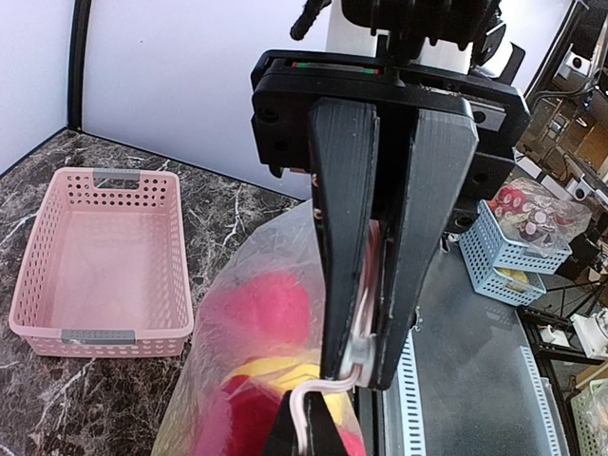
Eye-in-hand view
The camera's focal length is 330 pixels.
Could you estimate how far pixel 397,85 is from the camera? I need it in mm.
Looks like 92 mm.
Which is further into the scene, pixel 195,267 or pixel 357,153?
Pixel 195,267 is further away.
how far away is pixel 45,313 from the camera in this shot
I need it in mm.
Roughly 327 mm from the viewpoint.
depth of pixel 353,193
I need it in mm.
85 mm from the camera.
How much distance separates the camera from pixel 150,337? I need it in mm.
About 296 mm from the camera.
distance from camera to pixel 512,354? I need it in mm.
It's about 566 mm away.
